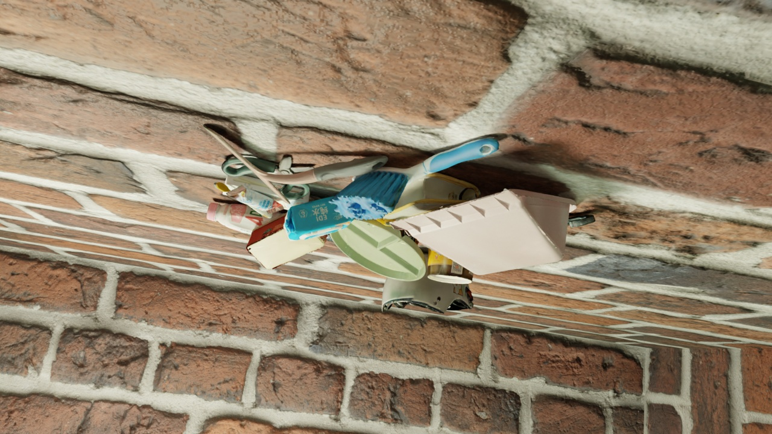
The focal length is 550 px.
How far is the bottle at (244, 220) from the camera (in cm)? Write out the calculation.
Edge pixels: (211, 202), (266, 223)
Real span across the view ~ 13.3 cm
Apparent span = sqrt((266 - 211)**2 + (223 - 202)**2) = 59 px
Depth = focal length * real span / apparent span = 550 * 13.3 / 59 = 124.0 cm
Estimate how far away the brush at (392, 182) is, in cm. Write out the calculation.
Edge pixels: (331, 202), (499, 146)
Real span across the view ~ 26.0 cm
Apparent span = sqrt((499 - 331)**2 + (202 - 146)**2) = 177 px
Depth = focal length * real span / apparent span = 550 * 26.0 / 177 = 80.8 cm
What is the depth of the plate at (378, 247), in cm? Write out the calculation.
Edge pixels: (332, 233), (422, 278)
Real span across the view ~ 21.8 cm
Apparent span = sqrt((422 - 332)**2 + (278 - 233)**2) = 101 px
Depth = focal length * real span / apparent span = 550 * 21.8 / 101 = 118.7 cm
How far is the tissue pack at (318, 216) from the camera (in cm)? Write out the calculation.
Edge pixels: (287, 236), (351, 219)
Real span across the view ~ 12.7 cm
Apparent span = sqrt((351 - 287)**2 + (236 - 219)**2) = 66 px
Depth = focal length * real span / apparent span = 550 * 12.7 / 66 = 105.8 cm
